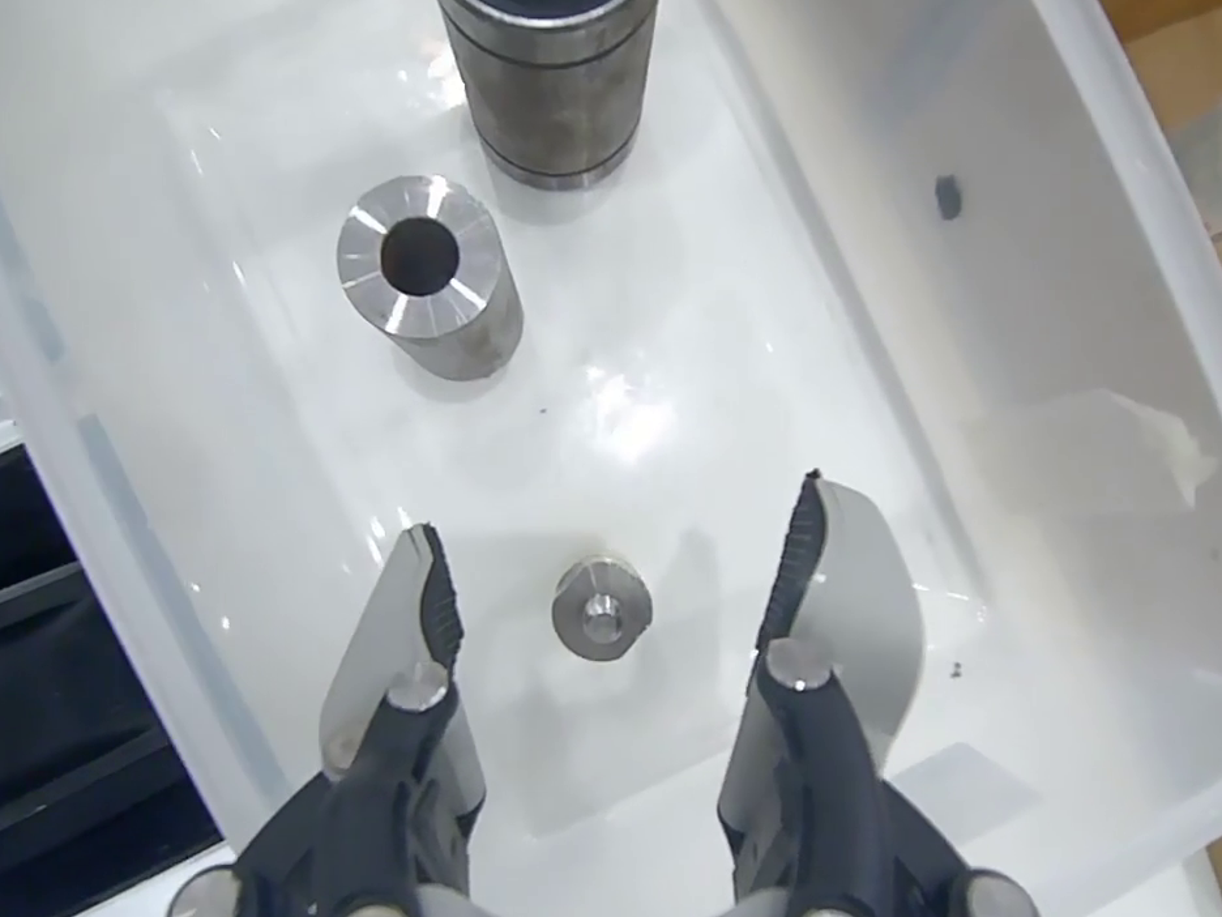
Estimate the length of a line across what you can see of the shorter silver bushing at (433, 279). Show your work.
Actual span ≈ 3.6 cm
Edges: (388, 334), (489, 213)
Apparent span = √((489 - 388)² + (334 - 213)²) = 158 px
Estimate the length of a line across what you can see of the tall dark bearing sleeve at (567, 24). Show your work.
Actual span ≈ 4.6 cm
Edges: (445, 24), (654, 24)
Apparent span = 654 - 445 = 209 px
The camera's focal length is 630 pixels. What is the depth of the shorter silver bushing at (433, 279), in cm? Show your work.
Distance from the camera = focal length × actual span / apparent span = 630 × 3.6 / 158 = 14.4 cm
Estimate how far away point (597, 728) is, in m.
0.201
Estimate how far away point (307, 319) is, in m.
0.190
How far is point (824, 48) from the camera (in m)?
0.162
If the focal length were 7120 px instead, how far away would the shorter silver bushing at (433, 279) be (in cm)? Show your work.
Distance from the camera = focal length × actual span / apparent span = 7120 × 3.6 / 158 = 162.2 cm
